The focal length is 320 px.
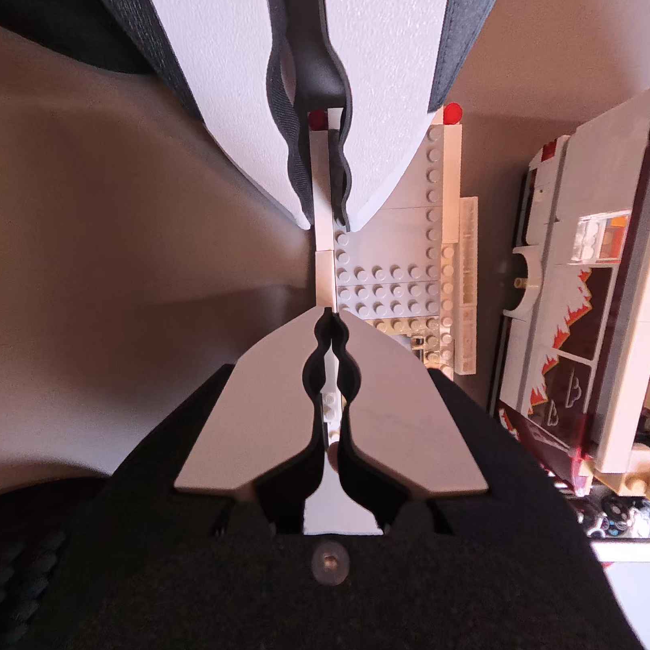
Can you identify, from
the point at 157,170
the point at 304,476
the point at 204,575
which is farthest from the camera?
the point at 157,170

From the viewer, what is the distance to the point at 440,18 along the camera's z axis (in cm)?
7.4

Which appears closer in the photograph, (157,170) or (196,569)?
(196,569)

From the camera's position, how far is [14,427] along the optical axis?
16.1 cm

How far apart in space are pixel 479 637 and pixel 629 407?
3.59 inches

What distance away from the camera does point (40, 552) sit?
0.152 metres

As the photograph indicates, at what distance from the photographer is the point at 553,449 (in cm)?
12.0

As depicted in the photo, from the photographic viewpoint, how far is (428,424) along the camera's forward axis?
76 millimetres

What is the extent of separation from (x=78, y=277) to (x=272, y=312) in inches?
3.49

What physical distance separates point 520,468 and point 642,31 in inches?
7.63

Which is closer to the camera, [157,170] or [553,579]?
[553,579]

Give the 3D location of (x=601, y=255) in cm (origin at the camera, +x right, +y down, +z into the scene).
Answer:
(8.9, -2.2, 10.5)

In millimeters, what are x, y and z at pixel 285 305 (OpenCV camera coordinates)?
(-19, -8, 156)

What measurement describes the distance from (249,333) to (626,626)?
0.144m

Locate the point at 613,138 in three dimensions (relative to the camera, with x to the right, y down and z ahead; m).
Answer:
(0.090, -0.058, 0.103)

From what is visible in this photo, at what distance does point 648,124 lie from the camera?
3.63 inches

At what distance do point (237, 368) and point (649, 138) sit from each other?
0.134 meters

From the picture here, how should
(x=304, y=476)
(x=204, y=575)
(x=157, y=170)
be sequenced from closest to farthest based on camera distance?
1. (x=204, y=575)
2. (x=304, y=476)
3. (x=157, y=170)

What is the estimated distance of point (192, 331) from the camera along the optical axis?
15.6cm

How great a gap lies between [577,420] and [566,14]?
0.538ft

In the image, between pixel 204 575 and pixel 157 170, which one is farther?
pixel 157 170

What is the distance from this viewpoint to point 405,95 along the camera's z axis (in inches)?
3.47

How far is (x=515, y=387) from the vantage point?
144mm
